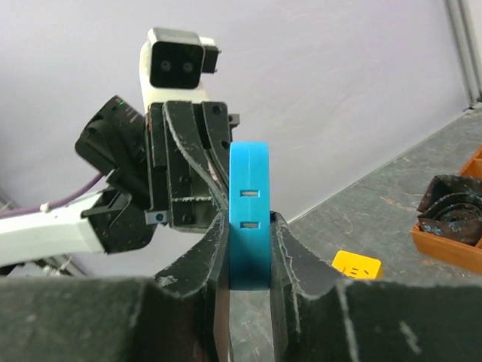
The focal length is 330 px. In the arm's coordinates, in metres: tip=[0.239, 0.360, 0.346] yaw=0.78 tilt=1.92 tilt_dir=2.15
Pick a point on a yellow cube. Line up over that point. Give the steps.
Yellow cube: at (359, 267)
Where the gripper would land: below the image
Offset right in the image ≈ 0.021 m
Offset up in the image ≈ 0.190 m
Image right, in the arm's axes = (cos(yaw), sin(yaw)) = (cos(0.78), sin(0.78)) = (0.711, 0.703)
Image up, in the arm's axes = (-sin(yaw), cos(yaw)) = (-0.703, 0.711)
Move = offset right × image right + offset up × image up = 0.021 × (0.711, 0.703) + 0.190 × (-0.703, 0.711) = (-0.119, 0.150) m
New position = tip + move = (0.239, 0.360) + (-0.119, 0.150) = (0.120, 0.510) m
Distance to move = √((-0.119)² + 0.150²) = 0.191 m
Lined up before the move (within 0.02 m)? 0.191 ≥ 0.02, so no
